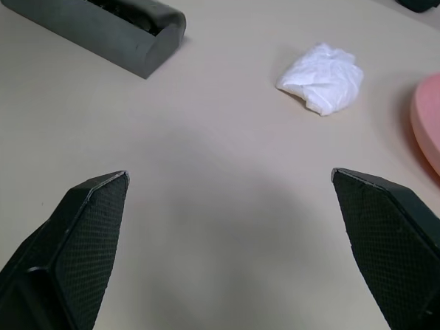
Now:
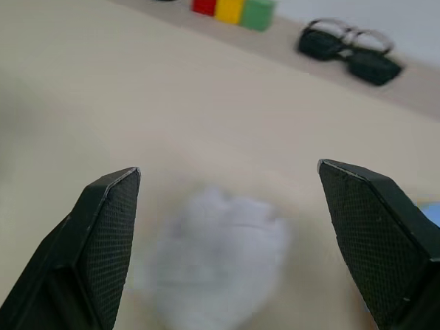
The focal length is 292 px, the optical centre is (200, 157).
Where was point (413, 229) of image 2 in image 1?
on the gripper
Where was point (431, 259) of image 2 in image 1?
on the gripper
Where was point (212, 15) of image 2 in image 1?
out of view
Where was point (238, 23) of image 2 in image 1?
out of view
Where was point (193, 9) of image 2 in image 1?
out of view
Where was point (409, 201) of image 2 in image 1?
on the gripper
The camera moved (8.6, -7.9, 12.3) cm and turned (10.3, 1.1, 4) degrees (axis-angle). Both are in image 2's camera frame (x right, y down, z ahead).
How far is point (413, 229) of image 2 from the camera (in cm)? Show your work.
In image 1: it moves with the camera, so can't triangulate
Depth ≈ 6.1 cm
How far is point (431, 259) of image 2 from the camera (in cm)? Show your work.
In image 1: it moves with the camera, so can't triangulate
Depth ≈ 5.5 cm
